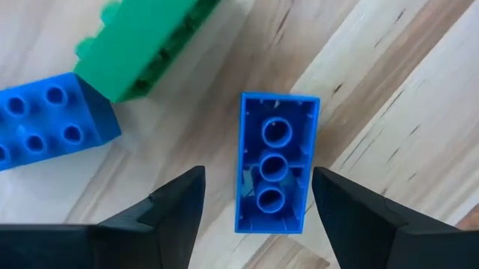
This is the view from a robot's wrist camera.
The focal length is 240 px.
<question>After a horizontal flip of this frame, like a selfie preview, where would the green block at (127, 57) appear: left or right?</question>
<answer>right</answer>
<question>Trimming one side off the image so that the green block at (127, 57) is cut out, which side goes, the left or right?</question>
<answer>left</answer>
<question>Is the gripper's right side, from the camera's view, the side facing the blue block at (58, 122)?</question>
<answer>no</answer>
<question>Should an alarm that triggers when the blue block at (58, 122) is right of the gripper in the camera view stay silent?</question>
<answer>yes</answer>
